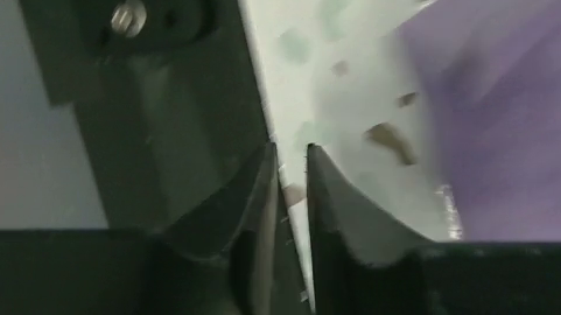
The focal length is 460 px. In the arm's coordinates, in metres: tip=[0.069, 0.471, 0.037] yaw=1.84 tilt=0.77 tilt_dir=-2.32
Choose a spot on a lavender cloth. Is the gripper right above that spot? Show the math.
Lavender cloth: at (540, 117)
Where the gripper would land: (325, 131)
Offset right in the picture: about 0.071 m
Offset up in the picture: about 0.015 m
Picture right, in the arm's axes = (cos(yaw), sin(yaw)) = (cos(1.84), sin(1.84)) = (-0.266, 0.964)
Picture up, in the arm's axes = (-sin(yaw), cos(yaw)) = (-0.964, -0.266)
Move = offset right * picture right + offset up * picture up = 0.071 * (-0.266, 0.964) + 0.015 * (-0.964, -0.266) = (-0.033, 0.064) m
Target = tip + move = (0.069, 0.471) + (-0.033, 0.064) = (0.036, 0.535) m
Distance to move = sqrt((-0.033)^2 + 0.064^2) = 0.072 m
Lined up (within 0.02 m)? 0.072 >= 0.02, so no
